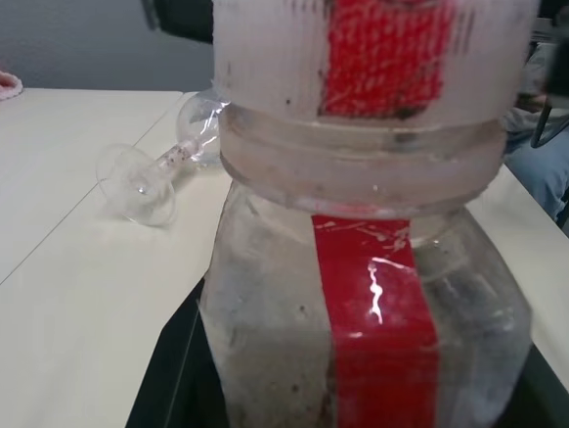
- closer one (point [116, 322], point [68, 236]): Point [116, 322].
- depth at point [83, 306]: 0.25 m.
- range point [68, 236] to point [60, 378]: 0.13 m.
- point [29, 389]/point [148, 179] farther from lens: Point [148, 179].
